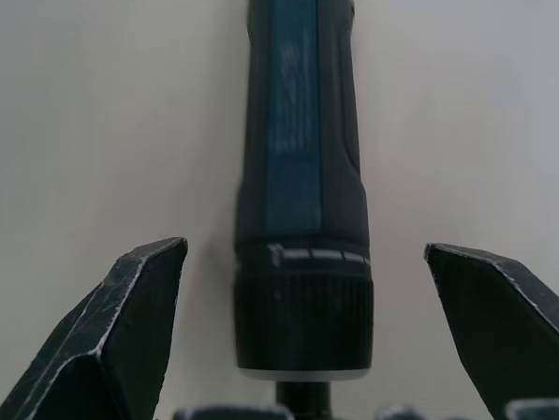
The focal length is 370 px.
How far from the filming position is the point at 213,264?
0.109m

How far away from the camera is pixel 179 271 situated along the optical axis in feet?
0.315

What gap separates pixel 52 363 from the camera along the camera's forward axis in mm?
56

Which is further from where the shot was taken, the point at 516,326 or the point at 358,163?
the point at 358,163

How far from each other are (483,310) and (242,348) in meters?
0.052

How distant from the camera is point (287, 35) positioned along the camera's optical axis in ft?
0.333

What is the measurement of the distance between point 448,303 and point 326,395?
0.126ft

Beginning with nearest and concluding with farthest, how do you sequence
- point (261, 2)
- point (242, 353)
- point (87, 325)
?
point (87, 325) → point (242, 353) → point (261, 2)

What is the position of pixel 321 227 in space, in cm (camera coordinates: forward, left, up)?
(8.4, -1.0, -0.4)

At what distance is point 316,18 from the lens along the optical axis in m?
0.104

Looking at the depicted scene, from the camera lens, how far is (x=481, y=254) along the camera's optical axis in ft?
0.267

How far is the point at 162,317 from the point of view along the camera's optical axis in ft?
0.270

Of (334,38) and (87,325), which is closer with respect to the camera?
(87,325)

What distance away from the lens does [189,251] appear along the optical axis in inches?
4.36

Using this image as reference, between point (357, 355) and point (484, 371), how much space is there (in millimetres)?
27

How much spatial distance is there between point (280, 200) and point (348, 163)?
2.2 centimetres

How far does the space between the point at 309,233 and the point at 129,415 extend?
0.049 m

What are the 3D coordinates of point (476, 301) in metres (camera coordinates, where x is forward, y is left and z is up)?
(0.079, -0.043, -0.020)

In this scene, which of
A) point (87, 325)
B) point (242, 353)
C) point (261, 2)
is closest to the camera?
point (87, 325)

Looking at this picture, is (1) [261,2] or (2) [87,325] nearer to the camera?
(2) [87,325]

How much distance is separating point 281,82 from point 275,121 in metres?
0.012

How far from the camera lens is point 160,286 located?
3.24 inches

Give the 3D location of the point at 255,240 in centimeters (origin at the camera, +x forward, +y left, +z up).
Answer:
(8.4, 0.5, -0.7)
